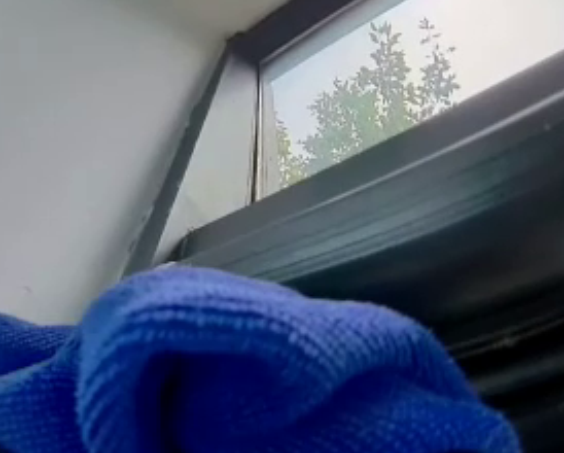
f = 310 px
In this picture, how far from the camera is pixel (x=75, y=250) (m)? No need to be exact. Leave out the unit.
0.17
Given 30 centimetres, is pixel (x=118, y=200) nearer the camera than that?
yes
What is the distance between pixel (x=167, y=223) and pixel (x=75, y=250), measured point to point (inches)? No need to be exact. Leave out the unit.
3
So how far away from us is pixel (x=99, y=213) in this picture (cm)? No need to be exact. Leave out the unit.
20
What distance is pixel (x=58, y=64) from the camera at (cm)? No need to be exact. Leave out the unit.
21
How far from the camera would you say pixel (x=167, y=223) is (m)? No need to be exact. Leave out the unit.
0.21
